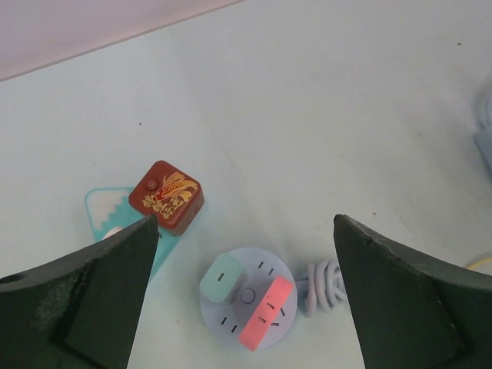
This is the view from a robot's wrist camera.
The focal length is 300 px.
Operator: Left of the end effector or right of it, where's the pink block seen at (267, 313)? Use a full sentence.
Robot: To center on the pink block seen at (267, 313), the arm must translate right.
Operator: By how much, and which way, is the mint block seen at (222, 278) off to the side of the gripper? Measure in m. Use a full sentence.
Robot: The left-right offset of the mint block seen at (222, 278) with respect to the end effector is 0.022 meters to the left.
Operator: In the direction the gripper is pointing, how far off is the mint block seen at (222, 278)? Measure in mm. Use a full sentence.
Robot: Along the tool axis, the mint block seen at (222, 278) sits beyond the tool tip by 28 millimeters.
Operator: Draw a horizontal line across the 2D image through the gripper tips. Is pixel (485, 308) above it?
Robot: No.
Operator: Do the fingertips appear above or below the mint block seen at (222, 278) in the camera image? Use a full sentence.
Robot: In the camera image, the fingertips are above the mint block seen at (222, 278).
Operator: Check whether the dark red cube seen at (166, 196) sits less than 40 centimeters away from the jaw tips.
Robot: Yes
